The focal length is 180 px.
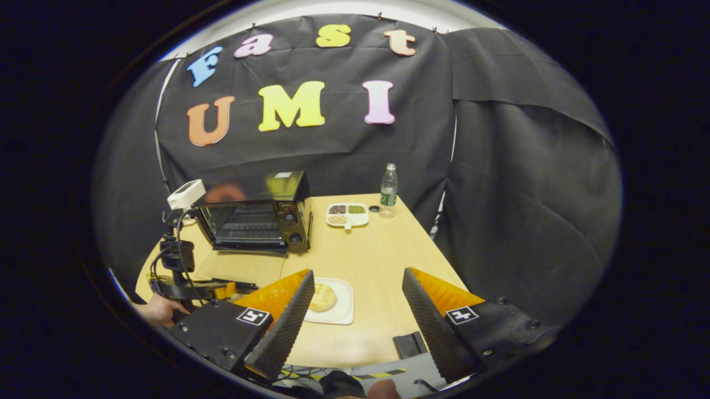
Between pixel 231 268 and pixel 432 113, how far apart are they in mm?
1232

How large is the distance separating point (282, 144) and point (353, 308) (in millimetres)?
879

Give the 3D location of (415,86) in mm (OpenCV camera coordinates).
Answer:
(342, -760, 750)

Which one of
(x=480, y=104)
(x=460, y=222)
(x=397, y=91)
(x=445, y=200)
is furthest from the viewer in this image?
(x=445, y=200)

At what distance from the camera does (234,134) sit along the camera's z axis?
2.342ft

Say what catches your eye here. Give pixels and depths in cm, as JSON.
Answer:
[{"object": "plate", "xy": [340, 310], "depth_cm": 32.2}]

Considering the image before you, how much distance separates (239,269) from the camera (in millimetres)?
408

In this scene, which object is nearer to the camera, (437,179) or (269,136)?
(269,136)

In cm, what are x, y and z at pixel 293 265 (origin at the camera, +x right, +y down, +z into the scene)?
(-17.6, 19.9, 45.4)

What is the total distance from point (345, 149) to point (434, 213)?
738 millimetres

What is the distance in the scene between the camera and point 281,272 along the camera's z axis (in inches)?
16.67

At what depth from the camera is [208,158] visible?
2.303 feet

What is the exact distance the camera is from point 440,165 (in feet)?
3.126

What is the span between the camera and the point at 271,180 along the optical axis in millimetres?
527

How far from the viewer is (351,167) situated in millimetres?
941

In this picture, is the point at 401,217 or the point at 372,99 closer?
the point at 401,217

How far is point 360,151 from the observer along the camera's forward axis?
90.8 cm

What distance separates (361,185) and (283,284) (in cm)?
90.3
